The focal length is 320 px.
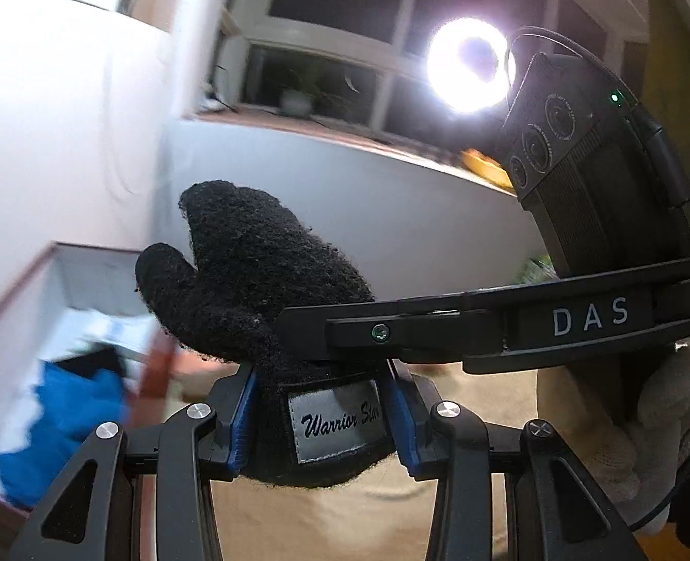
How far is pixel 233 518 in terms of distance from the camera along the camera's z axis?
0.20 metres

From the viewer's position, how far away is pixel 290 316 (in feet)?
0.36

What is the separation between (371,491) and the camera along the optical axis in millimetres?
254

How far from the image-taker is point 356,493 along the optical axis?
0.25 metres

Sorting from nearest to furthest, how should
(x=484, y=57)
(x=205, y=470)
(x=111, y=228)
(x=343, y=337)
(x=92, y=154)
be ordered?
1. (x=205, y=470)
2. (x=343, y=337)
3. (x=92, y=154)
4. (x=111, y=228)
5. (x=484, y=57)

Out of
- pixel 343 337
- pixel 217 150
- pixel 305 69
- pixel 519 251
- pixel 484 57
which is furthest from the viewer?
pixel 305 69

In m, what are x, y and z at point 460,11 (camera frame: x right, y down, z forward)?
(0.604, -1.315, 1.077)

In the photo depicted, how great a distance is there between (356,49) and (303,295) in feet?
4.72

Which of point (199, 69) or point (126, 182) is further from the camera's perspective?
point (199, 69)

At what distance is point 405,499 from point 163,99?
78.2 centimetres

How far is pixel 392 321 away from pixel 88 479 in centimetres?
9.2

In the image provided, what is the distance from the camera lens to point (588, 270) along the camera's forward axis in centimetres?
8.8

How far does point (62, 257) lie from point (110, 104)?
23.5 cm

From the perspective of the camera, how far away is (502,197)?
84.3cm

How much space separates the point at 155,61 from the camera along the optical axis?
1.343ft

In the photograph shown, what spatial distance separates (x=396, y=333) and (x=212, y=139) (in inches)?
27.78

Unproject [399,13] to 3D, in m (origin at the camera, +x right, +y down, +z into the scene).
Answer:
(0.276, -1.216, 1.065)

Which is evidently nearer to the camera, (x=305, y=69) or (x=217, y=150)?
(x=217, y=150)

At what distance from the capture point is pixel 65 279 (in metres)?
0.29

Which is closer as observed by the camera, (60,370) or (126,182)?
(60,370)

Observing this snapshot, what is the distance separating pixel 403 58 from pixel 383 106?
0.26 m

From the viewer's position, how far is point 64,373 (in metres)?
0.21

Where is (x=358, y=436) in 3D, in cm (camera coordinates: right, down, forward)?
(0.6, 5.5, 10.3)
